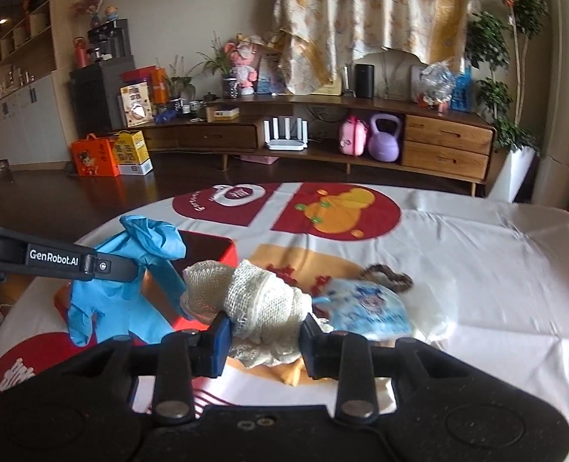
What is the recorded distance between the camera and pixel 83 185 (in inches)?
80.33

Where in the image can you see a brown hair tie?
(389, 276)

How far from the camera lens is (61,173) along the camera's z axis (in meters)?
2.35

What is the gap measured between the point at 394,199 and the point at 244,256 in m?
0.33

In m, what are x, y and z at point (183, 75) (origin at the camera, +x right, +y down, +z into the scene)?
(-0.729, -1.162, 2.036)

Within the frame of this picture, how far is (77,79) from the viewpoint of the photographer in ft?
6.15

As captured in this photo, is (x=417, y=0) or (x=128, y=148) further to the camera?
(x=128, y=148)

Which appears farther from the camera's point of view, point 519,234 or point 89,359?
point 519,234

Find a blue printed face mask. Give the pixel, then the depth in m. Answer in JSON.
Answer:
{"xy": [366, 308], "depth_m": 0.306}

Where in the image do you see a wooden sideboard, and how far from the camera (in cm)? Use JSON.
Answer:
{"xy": [315, 135], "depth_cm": 197.9}

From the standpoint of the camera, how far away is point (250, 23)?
170.2cm

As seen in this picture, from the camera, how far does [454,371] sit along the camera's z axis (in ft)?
0.23

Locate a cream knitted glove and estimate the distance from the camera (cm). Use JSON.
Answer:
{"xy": [256, 295], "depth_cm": 12.9}

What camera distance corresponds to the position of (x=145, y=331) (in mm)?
222

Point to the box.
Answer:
(227, 253)

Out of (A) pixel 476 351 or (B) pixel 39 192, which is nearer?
(A) pixel 476 351

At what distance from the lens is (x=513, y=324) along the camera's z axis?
0.32m

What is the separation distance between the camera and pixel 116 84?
6.400 ft

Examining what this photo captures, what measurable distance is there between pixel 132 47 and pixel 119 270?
2.61 m

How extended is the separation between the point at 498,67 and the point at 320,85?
1.09 metres

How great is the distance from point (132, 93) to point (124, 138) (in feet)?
1.15

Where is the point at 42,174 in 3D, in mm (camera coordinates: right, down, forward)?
(-2445, -618, 2468)
